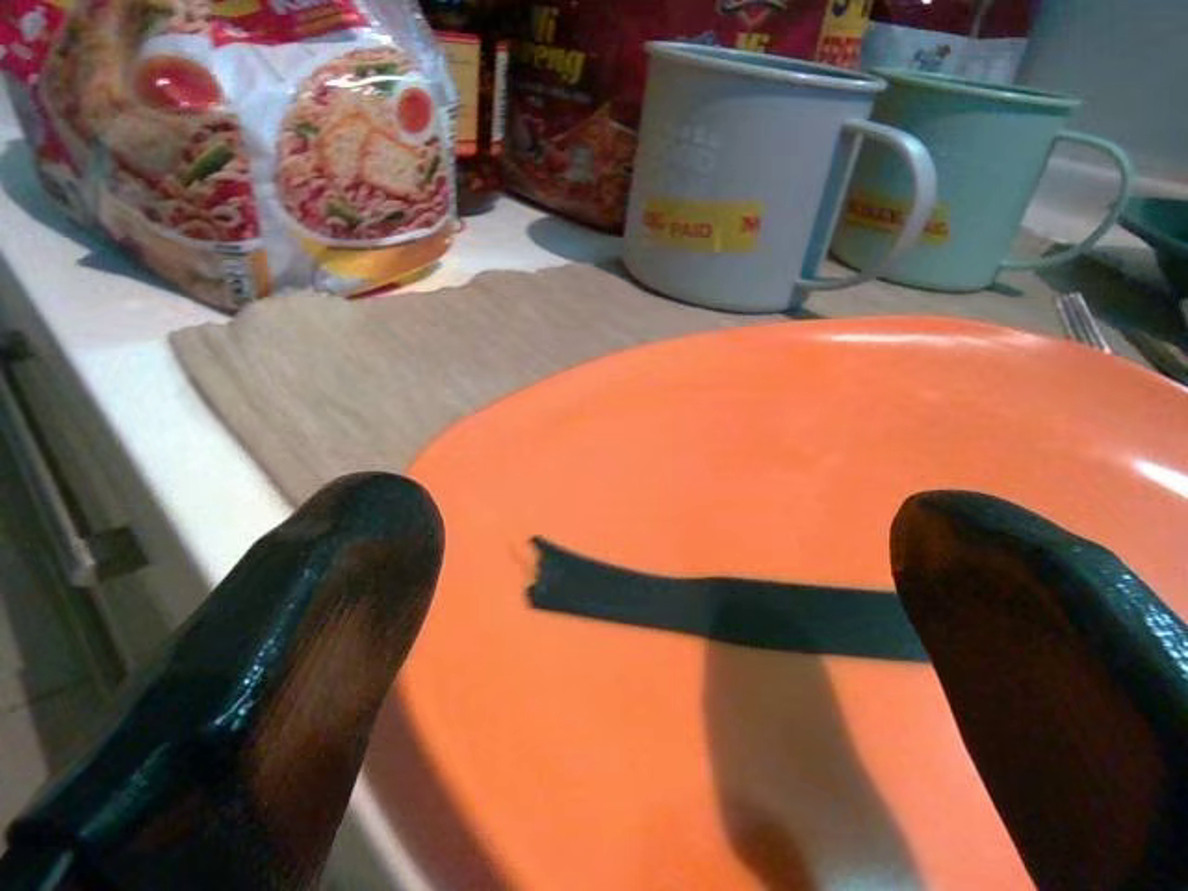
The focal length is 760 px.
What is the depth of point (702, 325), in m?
0.263
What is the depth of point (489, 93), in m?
0.322
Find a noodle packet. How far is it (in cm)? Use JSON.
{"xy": [262, 138], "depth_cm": 20.2}
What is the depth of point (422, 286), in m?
0.264
